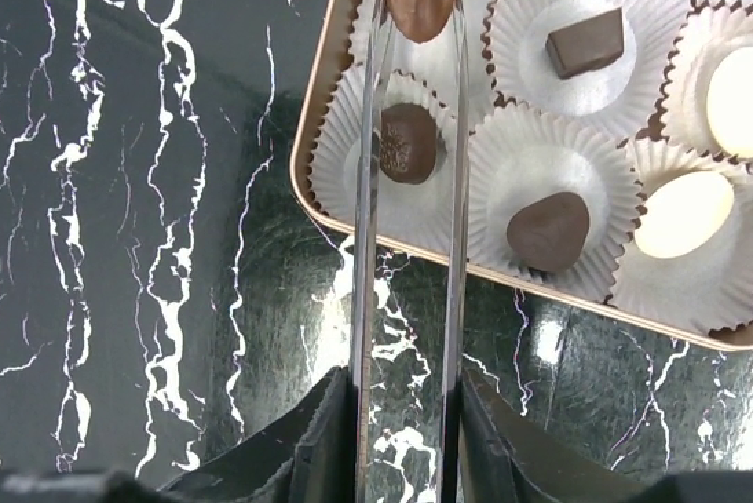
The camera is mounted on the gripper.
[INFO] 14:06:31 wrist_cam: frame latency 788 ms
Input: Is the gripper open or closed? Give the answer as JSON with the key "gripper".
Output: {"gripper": "open"}
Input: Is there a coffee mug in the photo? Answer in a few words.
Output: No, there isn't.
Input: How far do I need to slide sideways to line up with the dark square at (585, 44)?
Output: right by 3 inches
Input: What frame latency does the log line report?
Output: The log line reports a frame latency of 788 ms.
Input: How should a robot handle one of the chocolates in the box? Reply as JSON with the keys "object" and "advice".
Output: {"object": "chocolate", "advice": "Grip it gently by its sides and lift it straight up, so it isn't crushed or smeared."}
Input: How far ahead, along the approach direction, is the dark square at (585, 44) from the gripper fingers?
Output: 5 inches
